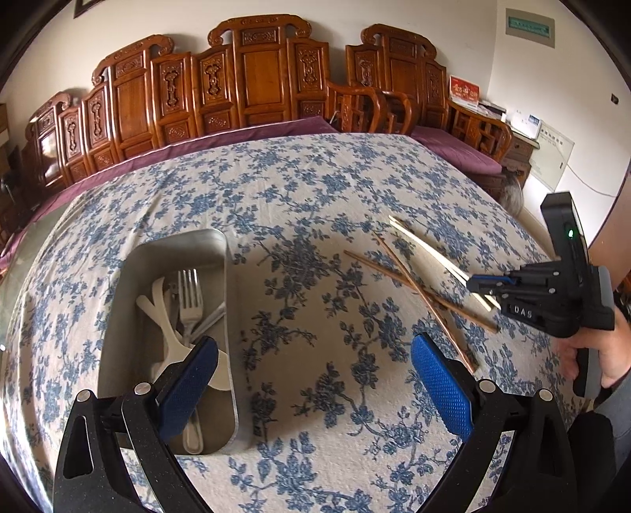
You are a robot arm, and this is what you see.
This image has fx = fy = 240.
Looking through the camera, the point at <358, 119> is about 80.1 cm away.
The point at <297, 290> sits 25.2 cm from the camera.
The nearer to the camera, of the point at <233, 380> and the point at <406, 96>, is the point at <233, 380>.
